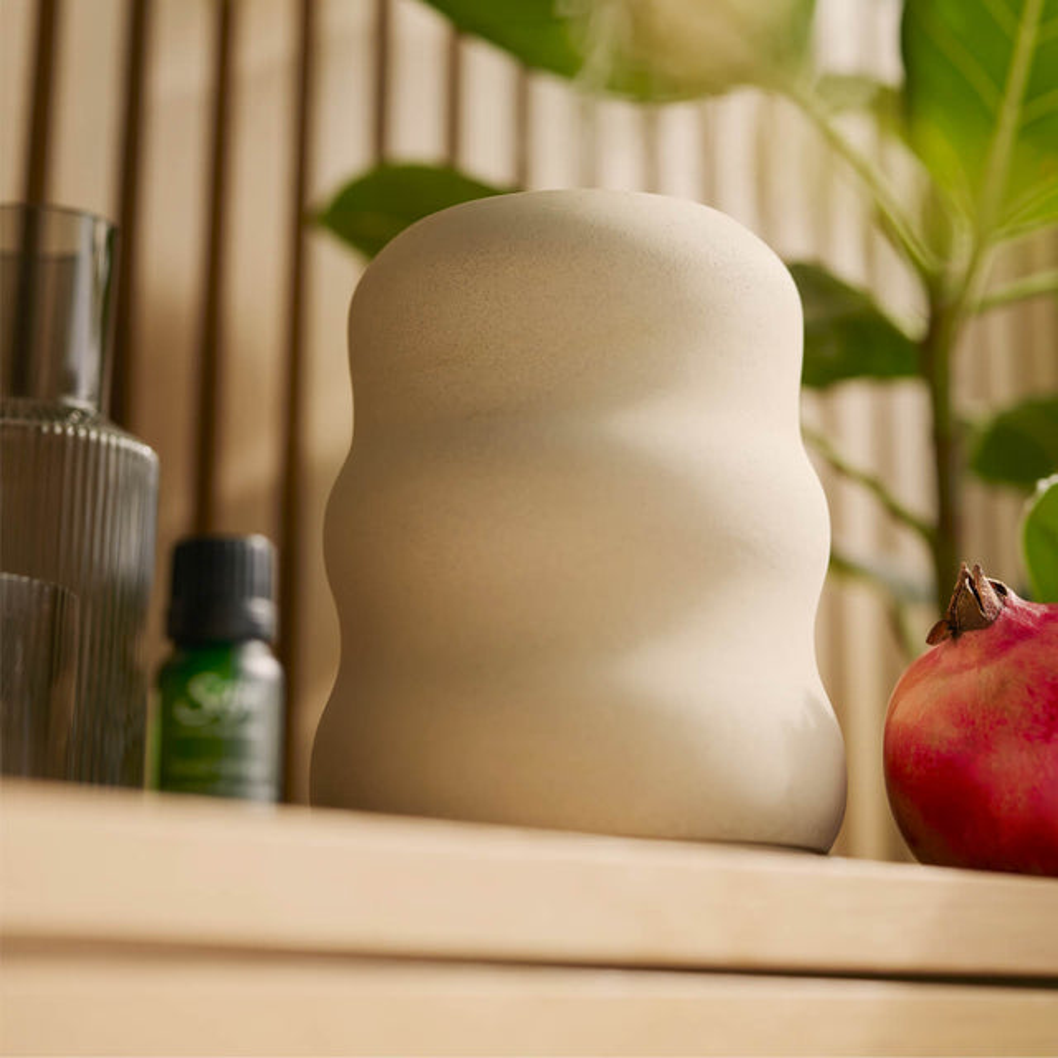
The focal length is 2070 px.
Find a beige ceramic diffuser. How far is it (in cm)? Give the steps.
Pixel: (581, 533)
Endpoints: (551, 195), (605, 830)
Size in the image = √((605 - 551)² + (830 - 195)²) = 637 px
Physical size ≈ 15.3 cm
Depth = focal length × physical size / size in the image = 2070 × 15.3 / 637 = 49.7 cm
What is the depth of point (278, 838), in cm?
38.3
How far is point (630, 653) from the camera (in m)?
0.485
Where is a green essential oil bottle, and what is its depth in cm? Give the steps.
Pixel: (220, 675)
Endpoints: (214, 794), (227, 539)
Size in the image = √((227 - 214)² + (794 - 539)²) = 255 px
Physical size ≈ 5.7 cm
Depth = focal length × physical size / size in the image = 2070 × 5.7 / 255 = 46.3 cm
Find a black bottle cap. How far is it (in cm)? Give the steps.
Pixel: (222, 589)
Endpoints: (187, 642), (258, 536)
Size in the image = √((258 - 187)² + (642 - 536)²) = 128 px
Physical size ≈ 2.9 cm
Depth = focal length × physical size / size in the image = 2070 × 2.9 / 128 = 46.9 cm
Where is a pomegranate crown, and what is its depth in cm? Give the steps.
Pixel: (971, 605)
Endpoints: (931, 645), (994, 581)
Size in the image = √((994 - 931)² + (645 - 581)²) = 90 px
Physical size ≈ 2.4 cm
Depth = focal length × physical size / size in the image = 2070 × 2.4 / 90 = 55.2 cm
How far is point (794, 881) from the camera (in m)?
0.444
